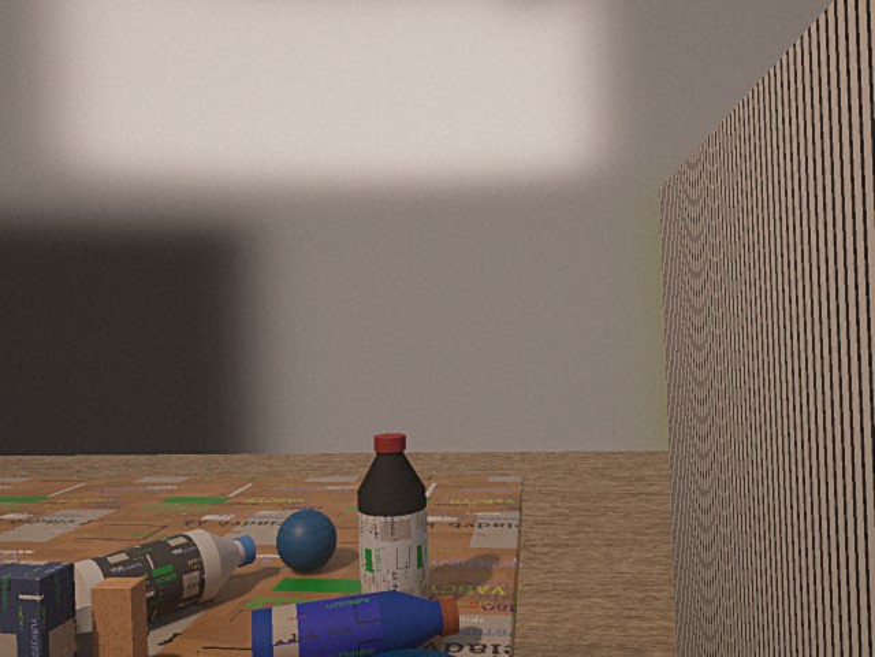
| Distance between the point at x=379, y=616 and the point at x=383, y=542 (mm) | 80 |
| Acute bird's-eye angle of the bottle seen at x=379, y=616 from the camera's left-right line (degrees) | 15 |
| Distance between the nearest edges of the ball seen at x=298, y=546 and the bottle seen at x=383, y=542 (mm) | 91 |
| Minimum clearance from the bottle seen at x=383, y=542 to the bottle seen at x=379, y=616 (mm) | 23 |
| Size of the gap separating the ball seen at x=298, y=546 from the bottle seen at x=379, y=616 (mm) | 159 |
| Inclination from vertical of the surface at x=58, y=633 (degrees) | 0 |
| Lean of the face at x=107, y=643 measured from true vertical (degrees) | 0 |
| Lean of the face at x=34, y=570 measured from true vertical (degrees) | 90 |
